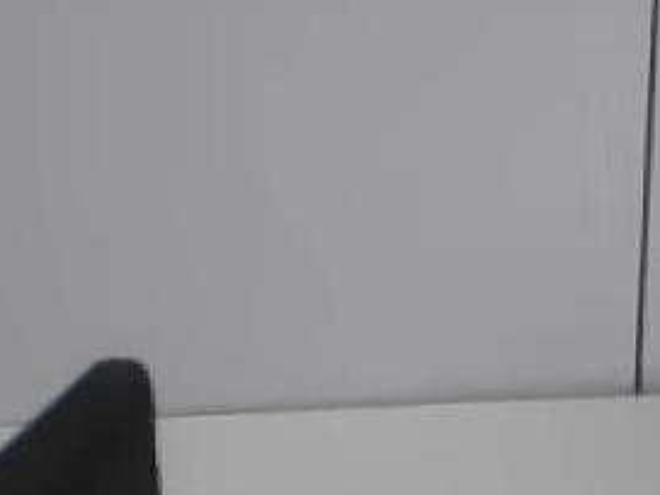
Check: pixel (x=338, y=491) nearer than 110 centimetres to camera? Write 1 for yes and 0 for no.
1
Q: distance between pixel (x=646, y=166) and pixel (x=476, y=491)?
16.3 centimetres
Give the depth of pixel (x=260, y=430) relative to the camera.
58.4 centimetres
Give me the depth of pixel (x=646, y=166).
54.0 centimetres
Which one's nearer, pixel (x=183, y=440) or pixel (x=503, y=8)?
Pixel (x=503, y=8)
